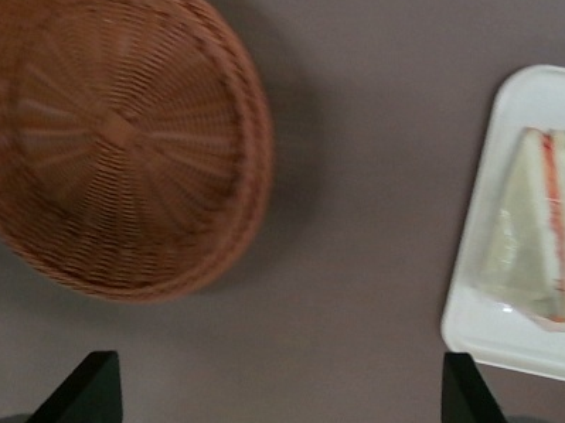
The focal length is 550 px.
<question>quick q: the spot at pixel (377, 418) under 100 cm from the cam?</question>
<answer>Yep</answer>
<question>Work out which of the spot at pixel (417, 170) and the spot at pixel (40, 377) is closer to the camera.</question>
<answer>The spot at pixel (417, 170)</answer>
<question>Range to the spot at pixel (361, 173)? A rough figure will do.</question>
<answer>46 cm</answer>
<question>Which is nearer in depth, the spot at pixel (391, 262) or the spot at pixel (535, 177)?</question>
<answer>The spot at pixel (535, 177)</answer>
<question>Give the depth of the spot at pixel (448, 273) relative to the camera. A rough figure will do.</question>
<answer>48 cm</answer>
<question>If you measured straight from the spot at pixel (377, 418) to the spot at pixel (448, 273) with a ruler, what would you get? A rough figure will do.</question>
<answer>17 cm</answer>
<question>Estimate the true distance between the spot at pixel (417, 170) and the spot at pixel (535, 177). A rough figure will do.</question>
<answer>9 cm</answer>
